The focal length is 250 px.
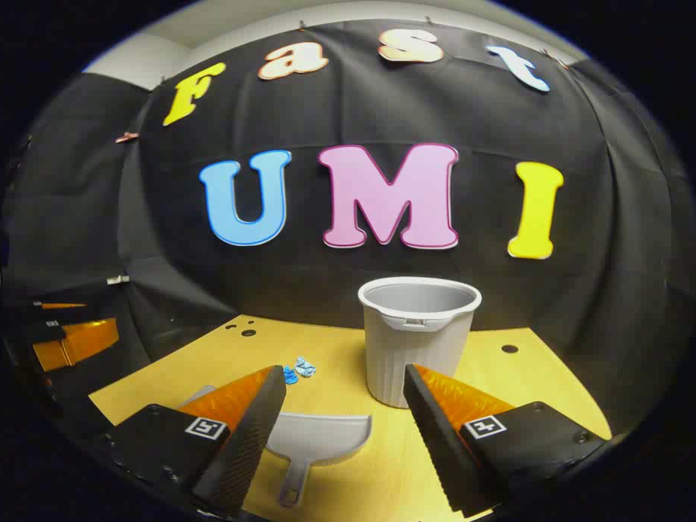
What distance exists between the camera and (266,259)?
72.0cm

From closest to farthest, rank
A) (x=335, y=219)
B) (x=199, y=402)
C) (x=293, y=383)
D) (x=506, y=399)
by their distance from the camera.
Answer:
(x=199, y=402)
(x=506, y=399)
(x=293, y=383)
(x=335, y=219)

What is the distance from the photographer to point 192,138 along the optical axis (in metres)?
0.644

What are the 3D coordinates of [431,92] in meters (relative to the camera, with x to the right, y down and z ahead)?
(0.226, -0.511, 0.458)

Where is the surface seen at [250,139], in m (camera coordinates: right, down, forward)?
(-0.294, -0.424, 0.606)

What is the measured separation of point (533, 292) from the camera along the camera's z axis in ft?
1.796

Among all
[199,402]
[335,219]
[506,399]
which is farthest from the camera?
[335,219]

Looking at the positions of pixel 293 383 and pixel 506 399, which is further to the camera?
pixel 293 383

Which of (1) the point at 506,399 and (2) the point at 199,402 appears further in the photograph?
(1) the point at 506,399

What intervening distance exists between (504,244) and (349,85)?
64.8 centimetres

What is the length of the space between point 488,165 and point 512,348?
0.542 m

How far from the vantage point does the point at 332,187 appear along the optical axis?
1.983ft

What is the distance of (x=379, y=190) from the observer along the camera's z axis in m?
0.577

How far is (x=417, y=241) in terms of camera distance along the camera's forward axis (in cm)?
59.5

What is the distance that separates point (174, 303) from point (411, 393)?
0.953 meters

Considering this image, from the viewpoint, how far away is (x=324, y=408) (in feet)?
1.228

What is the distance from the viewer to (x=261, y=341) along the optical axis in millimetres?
670

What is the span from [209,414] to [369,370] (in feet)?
1.257

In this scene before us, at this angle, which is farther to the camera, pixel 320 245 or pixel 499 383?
pixel 320 245

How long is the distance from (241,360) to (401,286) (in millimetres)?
467

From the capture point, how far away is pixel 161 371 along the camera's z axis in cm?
43.5

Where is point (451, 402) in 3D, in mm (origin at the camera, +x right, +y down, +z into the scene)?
(50, 76, 88)

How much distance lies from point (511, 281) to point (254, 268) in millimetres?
784
